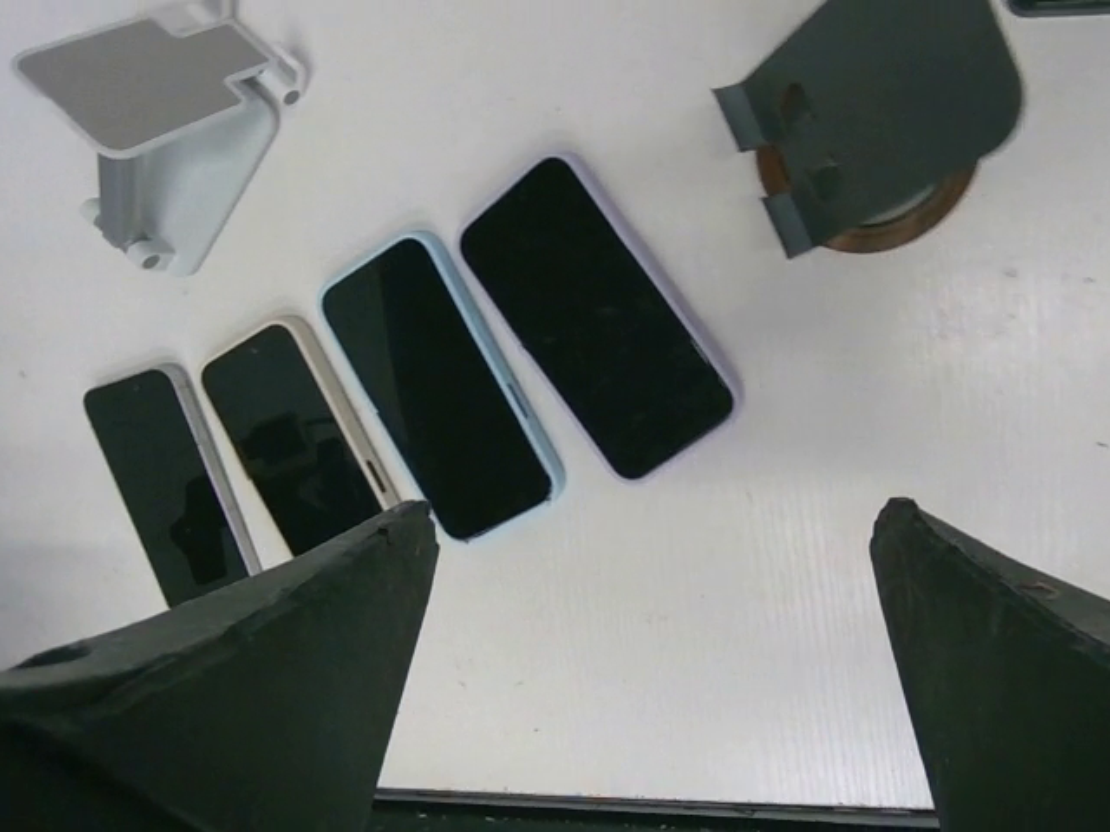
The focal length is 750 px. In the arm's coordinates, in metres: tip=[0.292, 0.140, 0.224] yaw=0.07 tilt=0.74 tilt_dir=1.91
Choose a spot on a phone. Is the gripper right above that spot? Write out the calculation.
Phone: at (557, 267)
Where the gripper would land: (767, 384)
Gap right in the image: about -0.097 m
Gap up in the image: about 0.054 m
Image right, in the arm's axes = (cos(yaw), sin(yaw)) = (cos(0.07), sin(0.07)) = (0.998, 0.070)
Image up, in the arm's axes = (-sin(yaw), cos(yaw)) = (-0.070, 0.998)
Move = gap right * image right + gap up * image up = -0.097 * (0.998, 0.070) + 0.054 * (-0.070, 0.998) = (-0.101, 0.047) m
Goal = tip + move = (0.292, 0.140) + (-0.101, 0.047) = (0.191, 0.187) m
Length of the move = sqrt((-0.101)^2 + 0.047^2) = 0.111 m
Lined up (within 0.02 m)? 0.111 >= 0.02, so no
